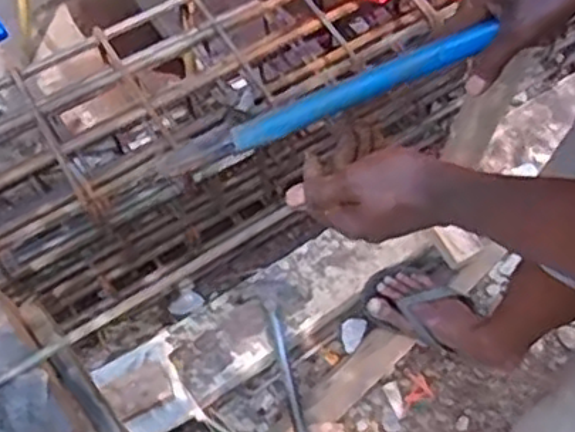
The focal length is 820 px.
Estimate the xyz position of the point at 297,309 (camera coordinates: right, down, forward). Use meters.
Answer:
(0.017, 0.149, 1.327)

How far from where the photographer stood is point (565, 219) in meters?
0.48

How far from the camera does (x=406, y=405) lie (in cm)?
129.9

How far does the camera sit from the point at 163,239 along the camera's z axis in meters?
1.17

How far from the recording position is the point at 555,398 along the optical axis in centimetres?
76.7

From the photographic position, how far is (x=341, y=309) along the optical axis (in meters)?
1.33

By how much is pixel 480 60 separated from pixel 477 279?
2.579ft

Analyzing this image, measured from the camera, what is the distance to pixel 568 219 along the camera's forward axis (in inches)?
19.01

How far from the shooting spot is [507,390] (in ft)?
4.32

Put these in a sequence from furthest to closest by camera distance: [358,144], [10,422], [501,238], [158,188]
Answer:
[158,188] → [358,144] → [10,422] → [501,238]

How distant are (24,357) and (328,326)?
0.80 metres

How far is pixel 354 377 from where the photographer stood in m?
1.29

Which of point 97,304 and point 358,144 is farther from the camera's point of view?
point 97,304

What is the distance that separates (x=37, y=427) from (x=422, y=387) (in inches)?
32.31

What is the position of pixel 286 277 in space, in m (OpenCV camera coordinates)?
(-0.001, 0.100, 1.349)

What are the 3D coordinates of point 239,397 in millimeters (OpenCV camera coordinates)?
(-76, 287, 1327)

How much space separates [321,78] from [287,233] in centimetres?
39.0

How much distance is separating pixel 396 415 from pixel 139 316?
17.14 inches

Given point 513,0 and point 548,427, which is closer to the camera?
point 513,0

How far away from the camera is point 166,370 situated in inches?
49.74

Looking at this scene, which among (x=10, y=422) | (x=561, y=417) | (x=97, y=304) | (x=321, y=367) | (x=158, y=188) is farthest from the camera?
(x=321, y=367)

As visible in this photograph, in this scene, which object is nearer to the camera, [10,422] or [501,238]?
[501,238]

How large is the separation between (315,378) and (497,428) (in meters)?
0.30
